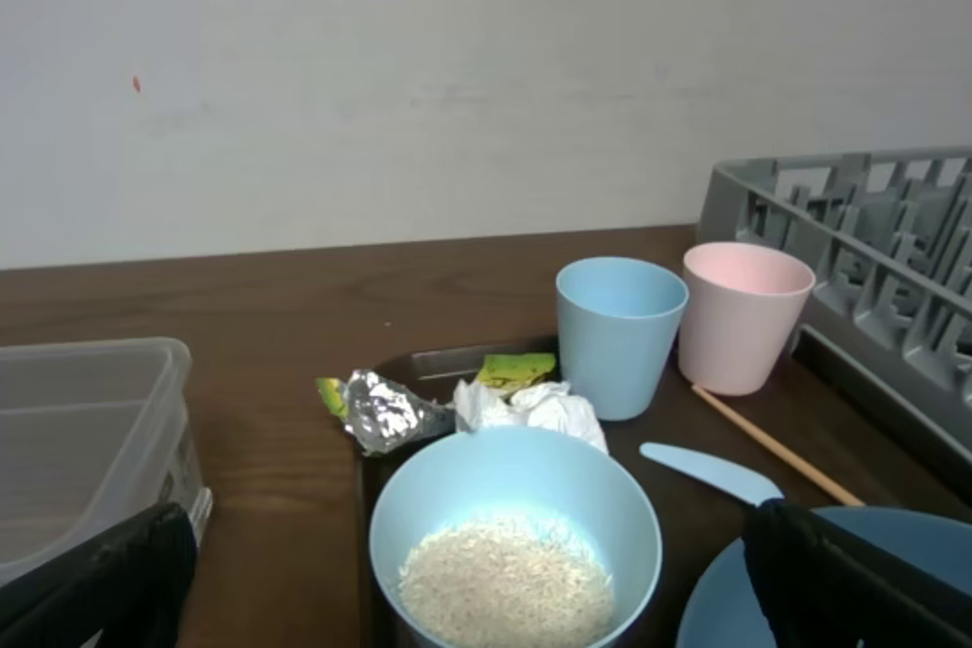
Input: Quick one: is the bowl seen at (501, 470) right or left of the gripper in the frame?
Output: right
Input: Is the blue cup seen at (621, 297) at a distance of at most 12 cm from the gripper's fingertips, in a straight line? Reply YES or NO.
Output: NO
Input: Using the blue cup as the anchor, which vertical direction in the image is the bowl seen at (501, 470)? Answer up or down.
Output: down
